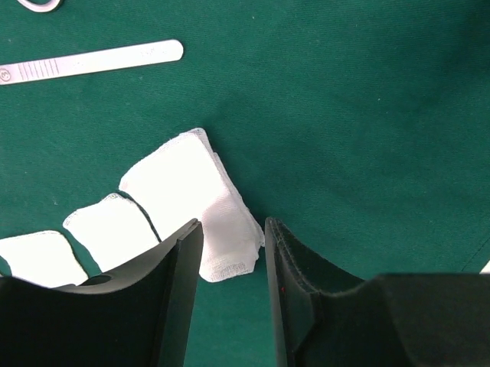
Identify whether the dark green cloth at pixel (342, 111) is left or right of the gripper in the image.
right
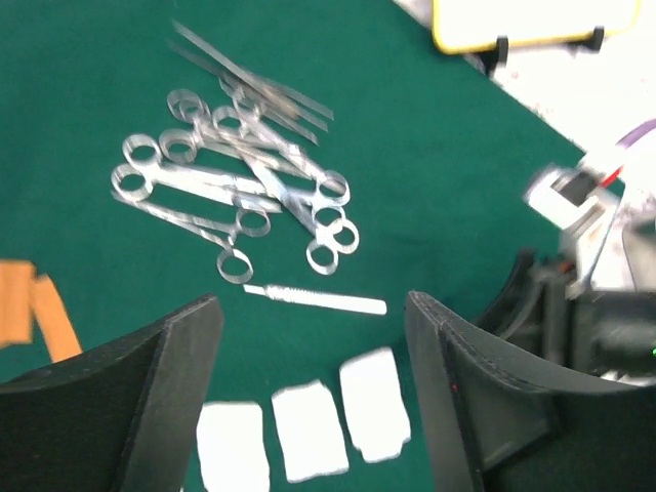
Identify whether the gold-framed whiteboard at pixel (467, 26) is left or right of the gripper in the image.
right
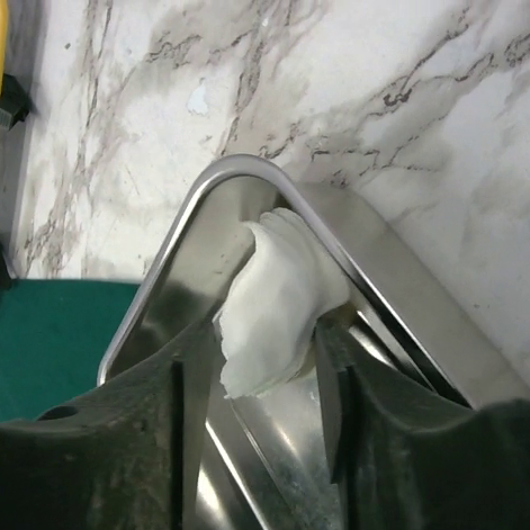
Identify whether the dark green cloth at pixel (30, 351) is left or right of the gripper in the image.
left
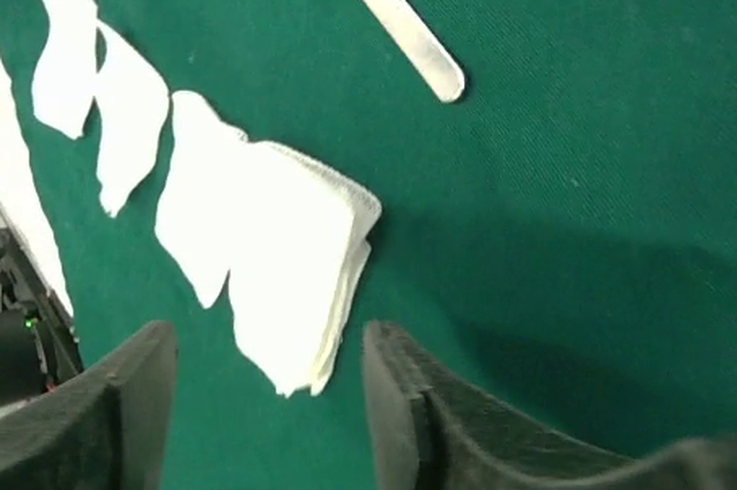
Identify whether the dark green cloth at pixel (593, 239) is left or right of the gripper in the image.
right
